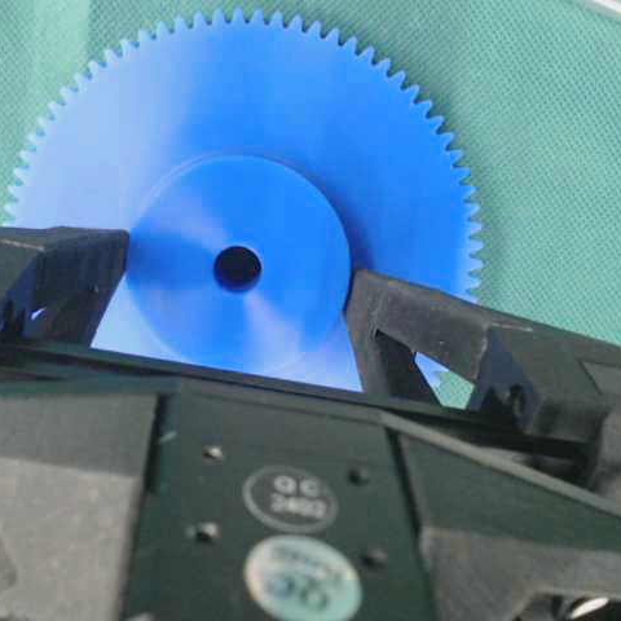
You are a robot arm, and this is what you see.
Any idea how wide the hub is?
Approximately 0.4 inches
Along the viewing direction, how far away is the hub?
Approximately 7.5 inches
